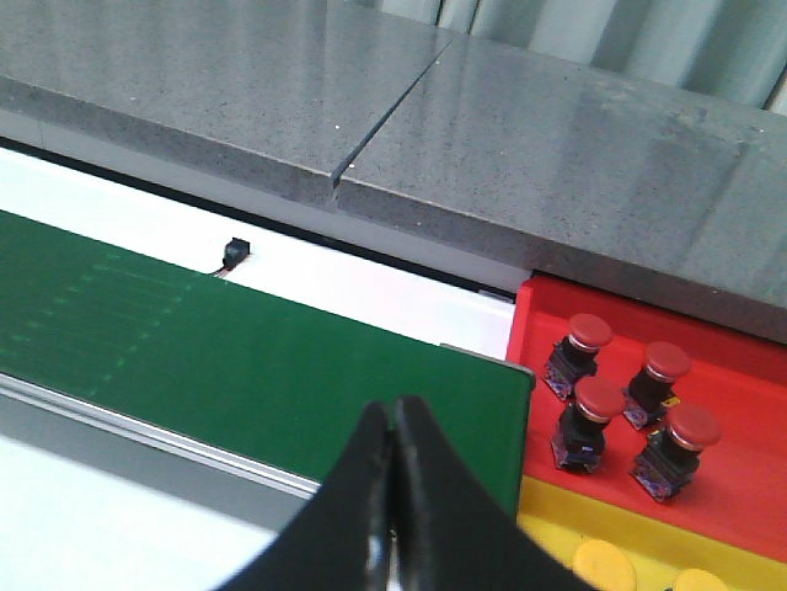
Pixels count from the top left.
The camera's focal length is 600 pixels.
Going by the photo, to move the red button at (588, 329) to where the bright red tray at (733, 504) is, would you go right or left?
right
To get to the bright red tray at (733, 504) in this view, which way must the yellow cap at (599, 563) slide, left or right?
right
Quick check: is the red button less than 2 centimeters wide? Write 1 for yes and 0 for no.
0
